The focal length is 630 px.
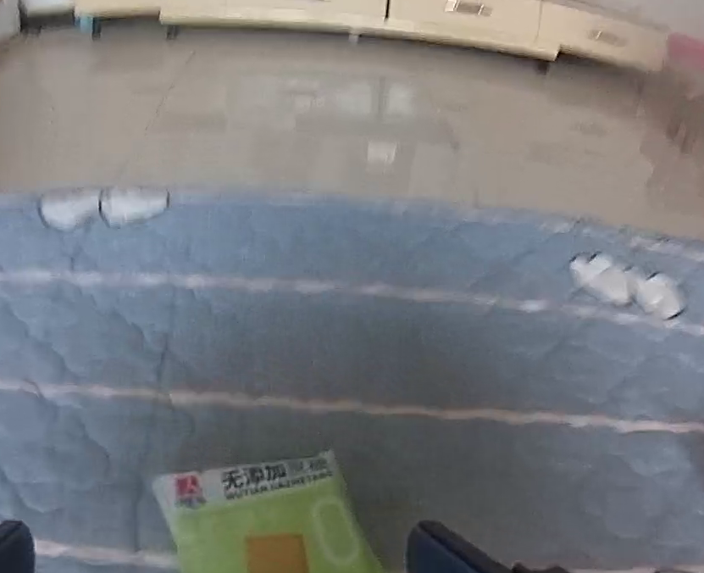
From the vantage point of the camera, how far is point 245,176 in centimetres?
133.1

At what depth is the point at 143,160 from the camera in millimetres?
1347

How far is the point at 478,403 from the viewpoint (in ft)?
0.721

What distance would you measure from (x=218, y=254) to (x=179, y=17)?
2.023 metres

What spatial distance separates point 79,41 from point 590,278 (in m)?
2.229

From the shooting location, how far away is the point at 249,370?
21.9 cm

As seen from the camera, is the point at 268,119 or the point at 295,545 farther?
the point at 268,119

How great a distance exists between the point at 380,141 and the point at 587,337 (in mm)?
1318

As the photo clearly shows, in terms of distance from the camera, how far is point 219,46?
203.4 centimetres

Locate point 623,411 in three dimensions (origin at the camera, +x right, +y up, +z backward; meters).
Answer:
(0.106, -0.043, -0.226)

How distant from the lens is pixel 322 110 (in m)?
1.646

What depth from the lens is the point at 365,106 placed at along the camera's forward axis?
169.4 cm

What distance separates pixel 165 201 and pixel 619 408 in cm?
22.3

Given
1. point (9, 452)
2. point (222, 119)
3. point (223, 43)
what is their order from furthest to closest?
point (223, 43), point (222, 119), point (9, 452)

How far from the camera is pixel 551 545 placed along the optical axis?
0.178 metres

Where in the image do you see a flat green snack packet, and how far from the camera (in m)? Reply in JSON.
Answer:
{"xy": [276, 553], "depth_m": 0.145}

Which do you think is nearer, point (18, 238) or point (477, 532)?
point (477, 532)

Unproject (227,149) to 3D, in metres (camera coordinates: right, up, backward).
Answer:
(-0.275, 0.318, -1.421)
